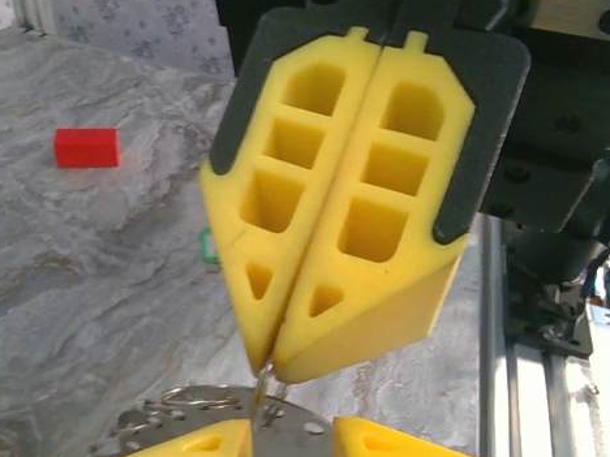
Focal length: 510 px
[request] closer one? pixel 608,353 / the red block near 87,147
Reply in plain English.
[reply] Of pixel 608,353 and the red block near 87,147, nearest the camera position is pixel 608,353.
